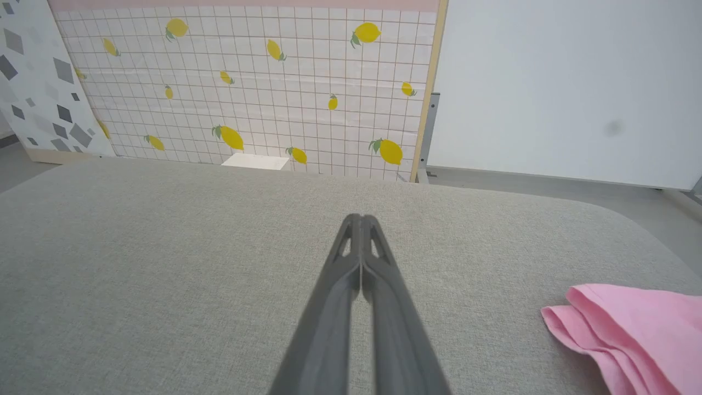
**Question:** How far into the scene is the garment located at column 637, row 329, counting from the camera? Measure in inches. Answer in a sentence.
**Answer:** The garment located at column 637, row 329 lies at roughly 7.2 inches from the camera.

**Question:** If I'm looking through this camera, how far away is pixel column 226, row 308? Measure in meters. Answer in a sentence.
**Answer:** Pixel column 226, row 308 lies at roughly 0.238 meters from the camera.

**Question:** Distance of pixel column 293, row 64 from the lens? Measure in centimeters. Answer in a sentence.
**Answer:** The estimated depth of pixel column 293, row 64 from the camera is 74.0 centimeters.

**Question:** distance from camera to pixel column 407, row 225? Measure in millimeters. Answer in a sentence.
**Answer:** Along the camera's viewing axis, pixel column 407, row 225 is 336 millimeters out.

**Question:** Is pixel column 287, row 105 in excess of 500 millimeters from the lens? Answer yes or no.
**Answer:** Yes

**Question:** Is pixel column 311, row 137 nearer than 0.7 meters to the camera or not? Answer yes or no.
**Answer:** No

